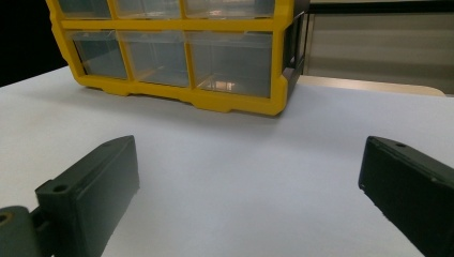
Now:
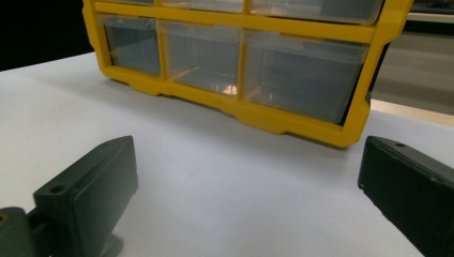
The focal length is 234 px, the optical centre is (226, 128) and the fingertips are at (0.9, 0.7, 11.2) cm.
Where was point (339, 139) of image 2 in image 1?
[270, 109]
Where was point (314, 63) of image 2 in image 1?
[242, 51]
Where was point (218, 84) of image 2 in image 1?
[177, 78]
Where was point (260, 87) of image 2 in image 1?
[213, 77]
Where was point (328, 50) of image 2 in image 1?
[248, 39]
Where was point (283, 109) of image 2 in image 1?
[228, 92]
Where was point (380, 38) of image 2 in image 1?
[277, 26]
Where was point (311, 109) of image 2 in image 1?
[247, 89]
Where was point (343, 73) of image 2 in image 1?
[264, 56]
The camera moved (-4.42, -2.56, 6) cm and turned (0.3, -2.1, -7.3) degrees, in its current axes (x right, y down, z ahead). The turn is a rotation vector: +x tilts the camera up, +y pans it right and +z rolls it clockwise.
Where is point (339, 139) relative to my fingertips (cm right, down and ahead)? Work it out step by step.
Same point in image 1: (270, 109)
Lens distortion: small
Corrected for the turn = (270, 109) rotated by (-0.3, 2.1, 7.3) degrees = (281, 116)
Shift in x = 281 − 339 = -58 px
Pixels from centre = 281 − 226 = 55 px
Depth = (focal length × move right − pixels from centre × move ahead) ÷ shift = (234 × (-4.42) − 55 × 6) ÷ (-58) = (-1034.28 − 330) ÷ (-58) = -1364.28 ÷ (-58) = 23.5 cm
Right of the camera = (x − centre x) × depth ÷ focal length = (339 − 226) × 23.5 ÷ 234 = 11.3 cm
Down from the camera = (y − centre y) × depth ÷ focal length = (139 − 128) × 23.5 ÷ 234 = 1.1 cm
Offset = (right, down, depth) − fingertips = (11.3, 1.1, 23.5) − (0.9, 0.7, 11.2) = (10.4, 0.4, 12.3) cm
If I closed now, would that point be between the fingertips? no
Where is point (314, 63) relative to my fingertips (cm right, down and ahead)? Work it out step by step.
Same point in image 1: (242, 51)
Lens distortion: small
Corrected for the turn = (242, 51) rotated by (-0.3, 2.1, 7.3) degrees = (260, 55)
Shift in x = 260 − 314 = -54 px
Pixels from centre = 260 − 226 = 34 px
Depth = (focal length × move right − pixels from centre × move ahead) ÷ shift = (234 × (-4.42) − 34 × 6) ÷ (-54) = (-1034.28 − 204) ÷ (-54) = -1238.28 ÷ (-54) = 22.9 cm
Right of the camera = (x − centre x) × depth ÷ focal length = (314 − 226) × 22.9 ÷ 234 = 8.6 cm
Down from the camera = (y − centre y) × depth ÷ focal length = (63 − 128) × 22.9 ÷ 234 = -6.4 cm
Offset = (right, down, depth) − fingertips = (8.6, -6.4, 22.9) − (0.9, 0.7, 11.2) = (7.7, -7.1, 11.7) cm
If I closed now, would that point be between the fingertips? no
